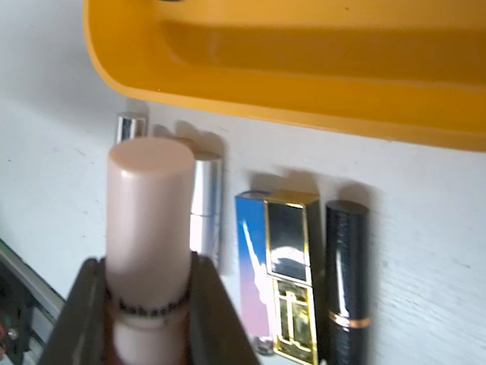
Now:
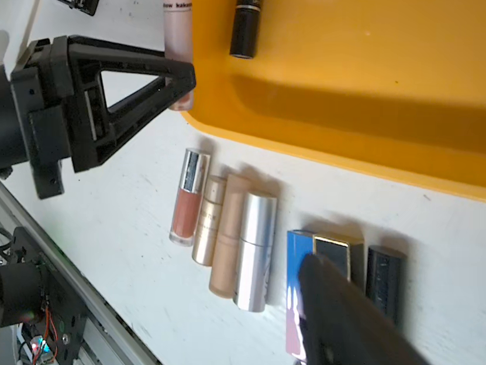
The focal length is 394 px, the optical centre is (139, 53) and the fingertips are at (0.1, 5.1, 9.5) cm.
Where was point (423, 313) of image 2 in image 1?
[387, 269]
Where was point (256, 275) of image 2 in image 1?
[205, 247]
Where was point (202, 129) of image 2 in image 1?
[130, 93]
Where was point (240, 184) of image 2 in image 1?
[179, 148]
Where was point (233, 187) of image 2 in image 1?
[171, 154]
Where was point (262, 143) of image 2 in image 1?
[196, 103]
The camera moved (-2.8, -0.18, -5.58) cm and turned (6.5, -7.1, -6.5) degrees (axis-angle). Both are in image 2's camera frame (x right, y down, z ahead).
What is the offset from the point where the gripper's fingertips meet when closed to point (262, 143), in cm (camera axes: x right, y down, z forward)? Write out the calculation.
Match in image 1: (196, 103)
Lens distortion: small
Corrected for the turn = (196, 103) rotated by (-6.5, 7.1, 6.5) degrees = (240, 161)
Parallax in x = 240 - 262 = -22 px
Pixels from centre = 240 - 139 = 101 px
Depth = (focal length * move right - pixels from centre * move ahead) / parallax = (394 * (-2.8) - 101 * (-5.58)) / (-22) = (-1103.2 - (-563.58)) / (-22) = -539.62 / (-22) = 24.5 cm
Right of the camera ≈ 7.6 cm
Down from the camera ≈ 5.2 cm
From the fingertips = (right, down, depth) - fingertips = (7.6, 5.2, 24.5) - (0.1, 5.1, 9.5) = (7.5, 0.1, 15.0) cm
Between the fingers? no
